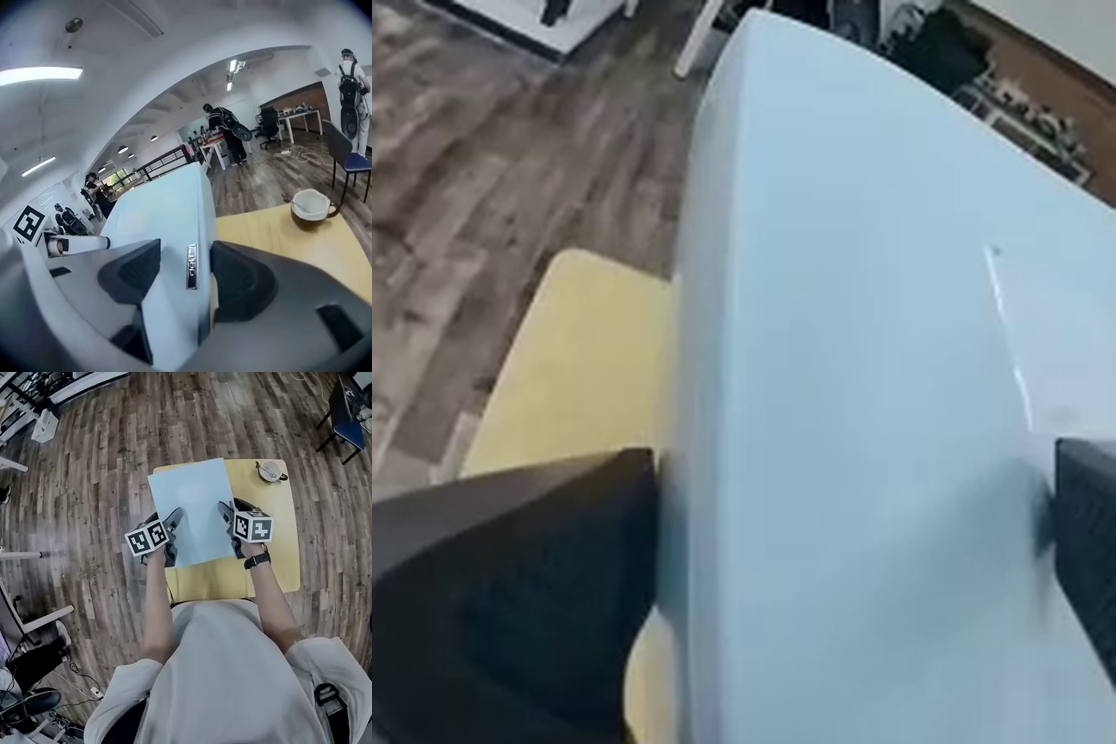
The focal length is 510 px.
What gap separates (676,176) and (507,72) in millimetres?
794

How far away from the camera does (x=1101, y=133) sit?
10.357 feet

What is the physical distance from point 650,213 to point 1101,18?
4645mm

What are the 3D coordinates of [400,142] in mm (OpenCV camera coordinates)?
(-1027, -578, 1289)

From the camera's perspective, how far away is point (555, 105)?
1.733 metres

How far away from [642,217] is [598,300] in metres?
1.345

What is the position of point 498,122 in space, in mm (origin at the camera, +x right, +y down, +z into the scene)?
(-858, -768, 1532)

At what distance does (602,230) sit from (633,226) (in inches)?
4.34

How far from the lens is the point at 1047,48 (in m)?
3.734

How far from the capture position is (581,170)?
1.607 metres

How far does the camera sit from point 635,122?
194.0cm

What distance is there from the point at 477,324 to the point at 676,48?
2335 mm

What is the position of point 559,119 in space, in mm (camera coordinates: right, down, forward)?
(-715, -872, 1701)

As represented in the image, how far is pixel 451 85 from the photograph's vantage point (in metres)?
1.516

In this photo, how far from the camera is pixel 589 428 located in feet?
0.999

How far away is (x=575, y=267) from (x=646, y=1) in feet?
11.752

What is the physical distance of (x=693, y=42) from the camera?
2.279 m

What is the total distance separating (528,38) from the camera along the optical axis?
1.817m
